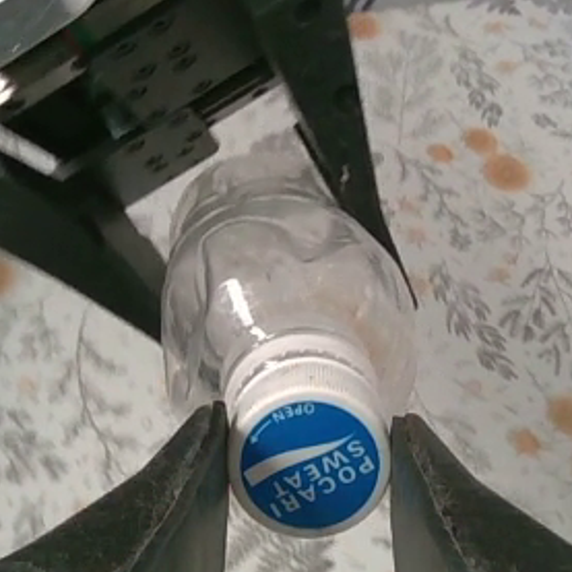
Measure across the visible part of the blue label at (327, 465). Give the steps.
Real size ~ 2.4 cm
Edge pixels: (240, 465), (378, 465)
Apparent size = 378 - 240 = 138 px
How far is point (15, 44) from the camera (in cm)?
13.7
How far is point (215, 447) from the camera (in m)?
0.131
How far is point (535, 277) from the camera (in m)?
0.598
